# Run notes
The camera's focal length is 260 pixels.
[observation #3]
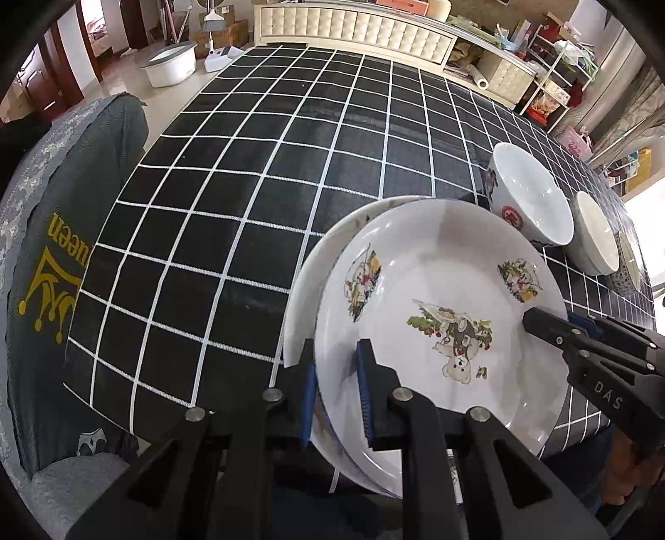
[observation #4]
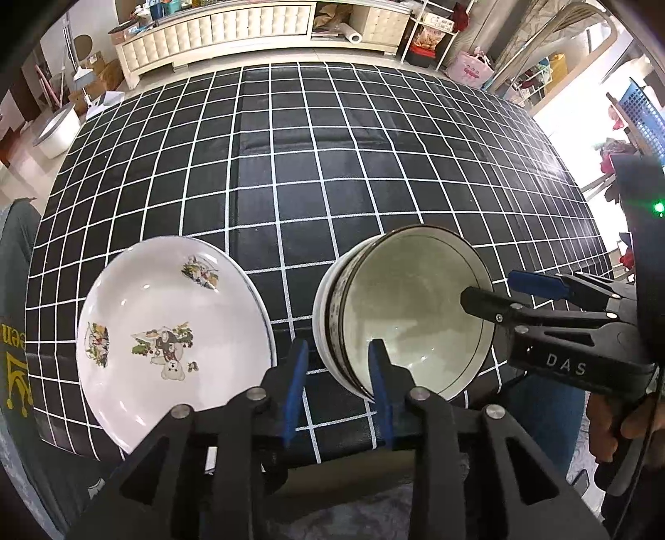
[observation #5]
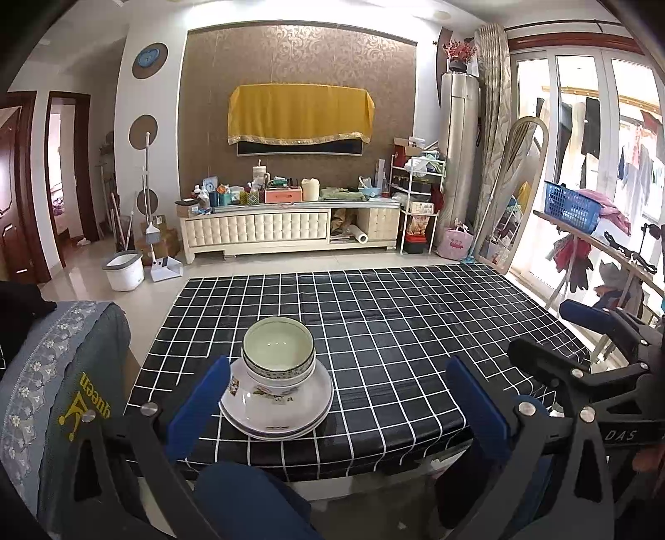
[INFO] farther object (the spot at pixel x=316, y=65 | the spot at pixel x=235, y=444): the spot at pixel x=316, y=65
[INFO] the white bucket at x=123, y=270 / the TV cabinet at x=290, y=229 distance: 125.4cm
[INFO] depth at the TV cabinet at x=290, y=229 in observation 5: 183.5cm
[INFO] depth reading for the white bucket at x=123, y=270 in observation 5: 122.7cm
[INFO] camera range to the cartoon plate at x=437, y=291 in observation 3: 14.6cm
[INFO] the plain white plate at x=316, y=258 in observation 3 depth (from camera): 12.6cm
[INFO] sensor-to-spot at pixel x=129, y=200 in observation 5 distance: 160.7cm
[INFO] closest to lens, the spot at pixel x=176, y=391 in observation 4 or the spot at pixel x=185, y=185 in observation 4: the spot at pixel x=176, y=391 in observation 4
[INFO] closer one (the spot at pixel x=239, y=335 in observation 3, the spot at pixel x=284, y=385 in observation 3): the spot at pixel x=284, y=385 in observation 3
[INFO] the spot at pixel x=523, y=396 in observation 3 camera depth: 12.5cm
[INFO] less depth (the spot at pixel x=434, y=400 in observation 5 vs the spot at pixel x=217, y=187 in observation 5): the spot at pixel x=434, y=400 in observation 5
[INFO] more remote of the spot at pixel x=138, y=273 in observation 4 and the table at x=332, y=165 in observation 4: the table at x=332, y=165 in observation 4
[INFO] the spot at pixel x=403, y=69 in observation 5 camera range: 166.5cm
